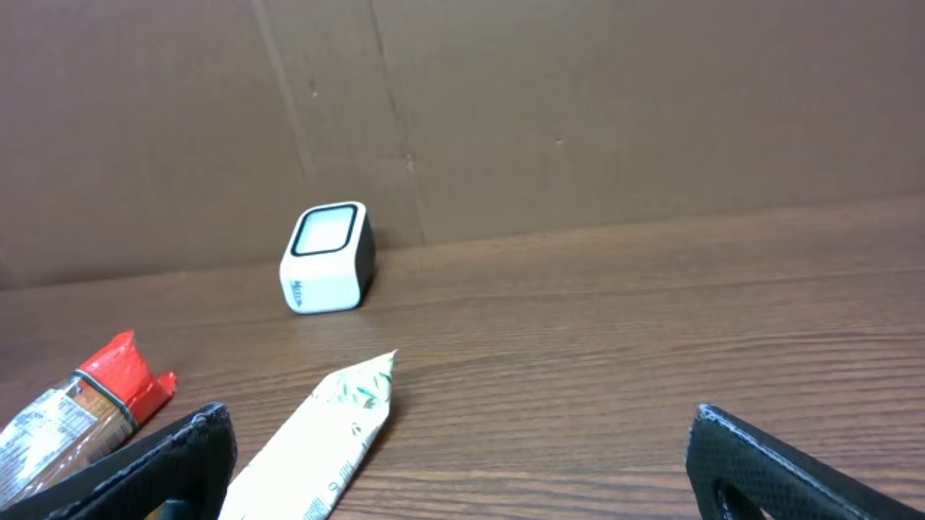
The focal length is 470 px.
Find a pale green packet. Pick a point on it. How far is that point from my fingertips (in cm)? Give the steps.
Where the fingertips would meet: pixel (457, 430), depth ≈ 9.5 cm
Pale green packet: pixel (291, 484), depth ≈ 28.0 cm
Ahead = object depth - fingertip depth = 28.0 - 9.5 = 18.5 cm
Right of the fingertips ≈ -10.0 cm
Down from the fingertips ≈ 10.1 cm
Straight-line distance = √(ahead² + right² + down²) = √(18.5² + (-10.0)² + 10.1²) = 23.3 cm
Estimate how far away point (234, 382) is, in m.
0.44
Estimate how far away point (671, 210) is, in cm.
58.4
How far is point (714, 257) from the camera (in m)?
0.48
